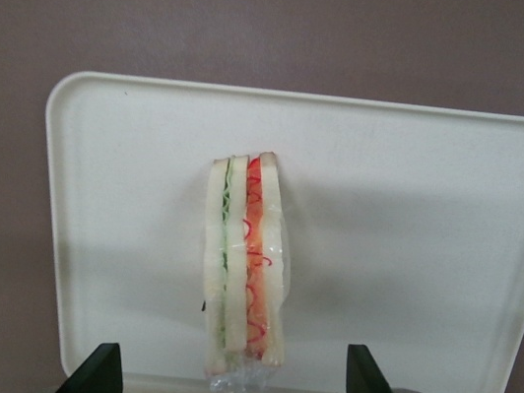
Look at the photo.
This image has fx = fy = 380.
To line the gripper up with the tray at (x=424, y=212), it needs to move 133 mm to the right.
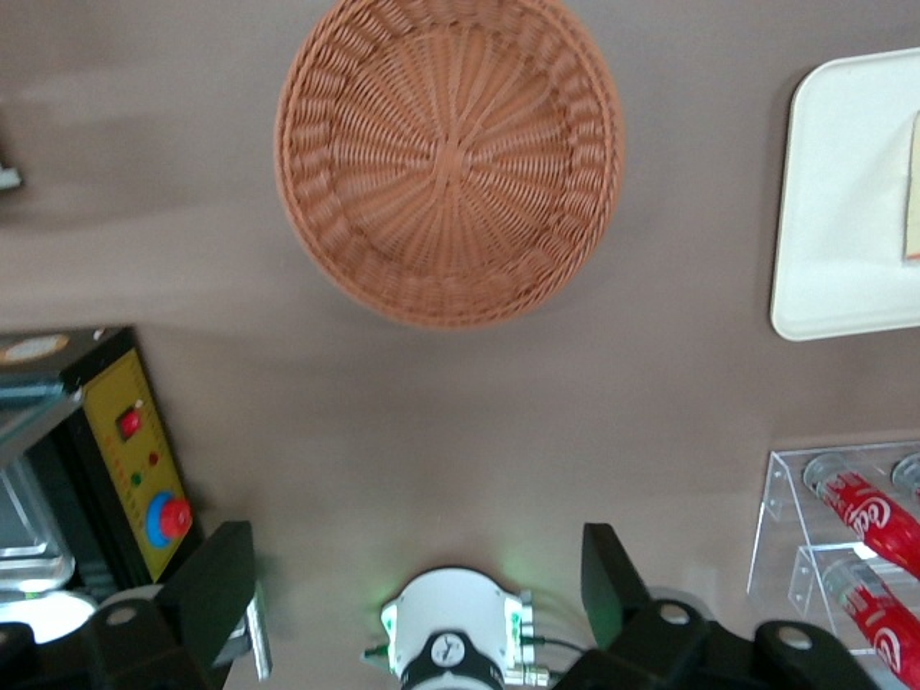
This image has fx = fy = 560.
To line the gripper up with the basket weave, it needs to move 1 mm to the right.
